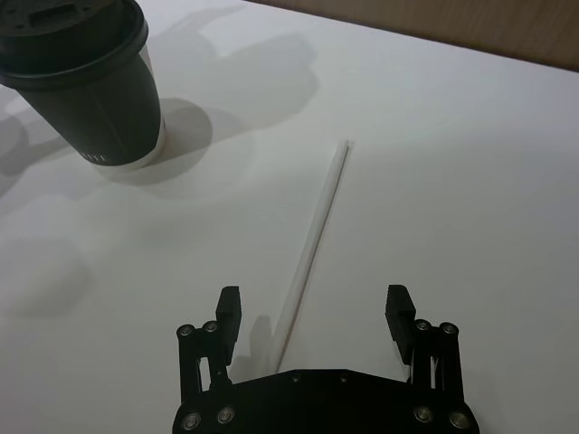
Input: For this image, is the surface at x=192, y=191 less than 120 millimetres away from the camera? (yes/no)
Output: No.
Input: Need depth of the surface at x=206, y=77 from the camera. (in millimetres) A rough figure will do. Use a full sentence.
Output: The estimated depth of the surface at x=206, y=77 from the camera is 327 millimetres.
Input: What's the range from the camera to the surface at x=549, y=66? (in millimetres) A rough figure will do. Tell me briefly.
Output: The scene depth at the surface at x=549, y=66 is 336 millimetres.
